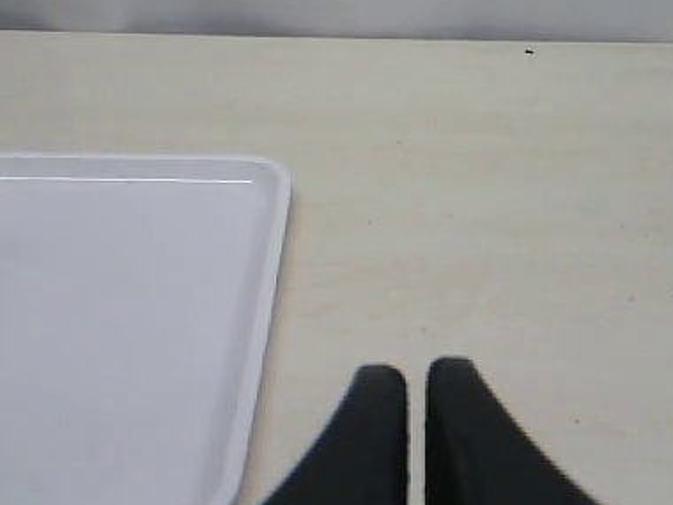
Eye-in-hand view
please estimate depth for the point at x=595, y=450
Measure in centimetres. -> 34.8 centimetres
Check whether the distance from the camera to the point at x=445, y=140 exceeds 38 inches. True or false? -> false
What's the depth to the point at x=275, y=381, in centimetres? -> 38.3 centimetres
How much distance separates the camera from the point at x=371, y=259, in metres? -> 0.452 metres
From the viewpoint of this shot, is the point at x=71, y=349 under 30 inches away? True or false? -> true
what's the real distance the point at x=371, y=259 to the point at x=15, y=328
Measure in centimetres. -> 17.3 centimetres
